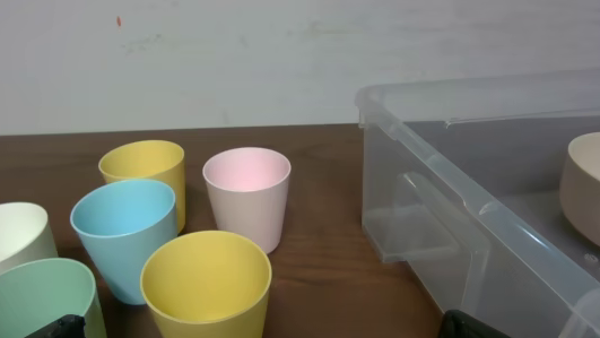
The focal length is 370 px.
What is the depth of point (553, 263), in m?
0.15
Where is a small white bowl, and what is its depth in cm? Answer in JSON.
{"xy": [587, 179], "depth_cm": 29.5}
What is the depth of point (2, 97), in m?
0.56
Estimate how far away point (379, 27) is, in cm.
50.8
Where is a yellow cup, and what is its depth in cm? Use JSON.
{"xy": [208, 270], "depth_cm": 25.2}
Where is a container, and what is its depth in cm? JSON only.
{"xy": [469, 138], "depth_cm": 35.2}
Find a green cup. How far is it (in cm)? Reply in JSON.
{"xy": [44, 291], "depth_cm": 23.3}
